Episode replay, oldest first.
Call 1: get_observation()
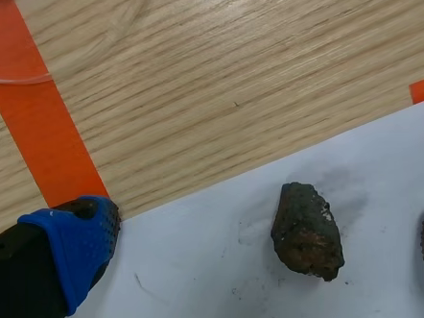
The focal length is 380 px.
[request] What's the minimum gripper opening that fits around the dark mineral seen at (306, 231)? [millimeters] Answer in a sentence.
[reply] For the dark mineral seen at (306, 231), the width is 18 mm.
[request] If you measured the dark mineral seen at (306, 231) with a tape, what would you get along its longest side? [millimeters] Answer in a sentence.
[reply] The longest measurement of the dark mineral seen at (306, 231) is around 28 mm.
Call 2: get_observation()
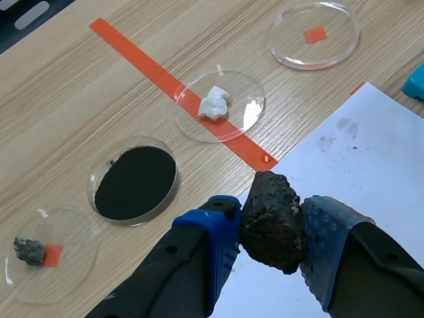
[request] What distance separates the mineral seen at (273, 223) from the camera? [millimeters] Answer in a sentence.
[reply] Along the camera's viewing axis, the mineral seen at (273, 223) is 135 mm out.
